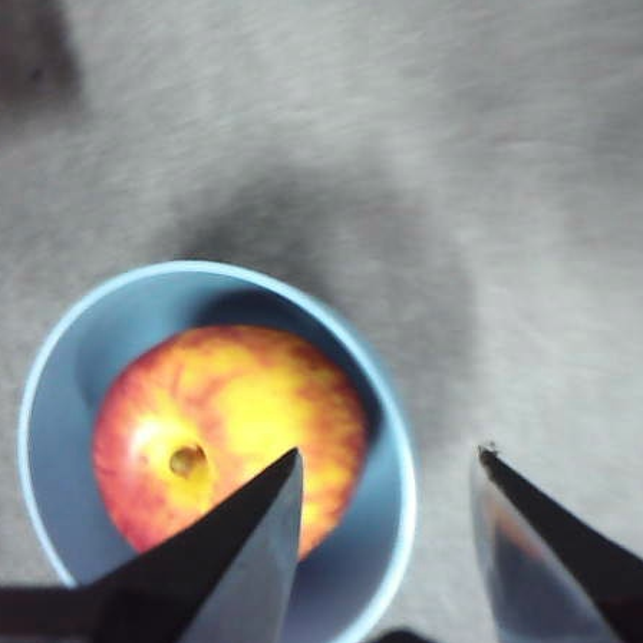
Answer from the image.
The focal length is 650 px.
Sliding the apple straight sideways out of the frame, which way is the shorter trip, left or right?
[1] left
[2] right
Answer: 1
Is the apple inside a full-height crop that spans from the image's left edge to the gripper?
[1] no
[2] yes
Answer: 2
